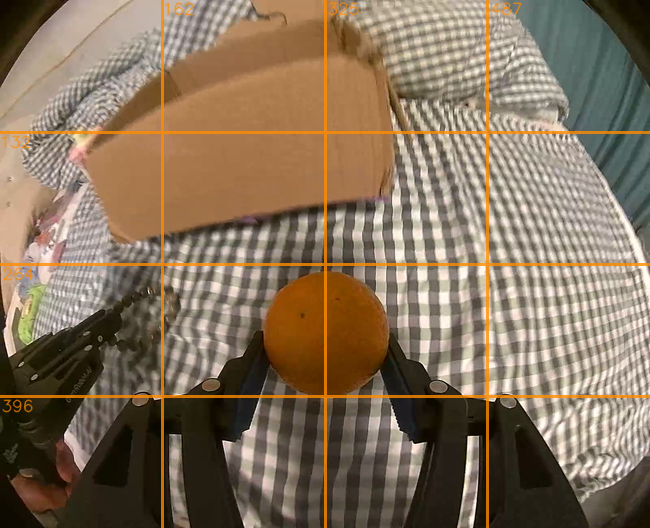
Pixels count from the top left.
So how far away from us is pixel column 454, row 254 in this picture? 203 millimetres
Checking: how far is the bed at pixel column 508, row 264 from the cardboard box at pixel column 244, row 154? 248 millimetres
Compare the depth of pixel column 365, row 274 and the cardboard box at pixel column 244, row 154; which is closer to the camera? The cardboard box at pixel column 244, row 154
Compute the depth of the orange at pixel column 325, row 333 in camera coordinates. 92 millimetres
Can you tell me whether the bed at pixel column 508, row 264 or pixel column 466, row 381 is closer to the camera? Pixel column 466, row 381
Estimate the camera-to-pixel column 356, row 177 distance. 192 millimetres
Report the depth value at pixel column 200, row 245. 271 millimetres
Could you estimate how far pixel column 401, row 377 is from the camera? 84 millimetres
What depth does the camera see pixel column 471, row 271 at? 193 millimetres
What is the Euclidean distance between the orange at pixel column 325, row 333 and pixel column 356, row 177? 143 millimetres
